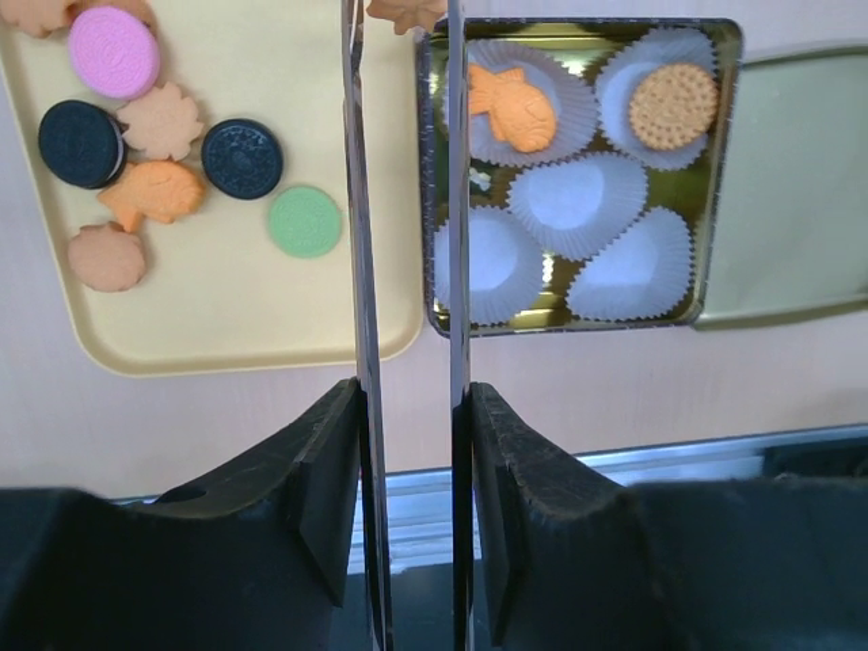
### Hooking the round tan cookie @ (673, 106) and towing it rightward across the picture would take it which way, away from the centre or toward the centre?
away from the centre

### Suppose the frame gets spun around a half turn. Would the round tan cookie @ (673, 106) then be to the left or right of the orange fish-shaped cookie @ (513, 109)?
left

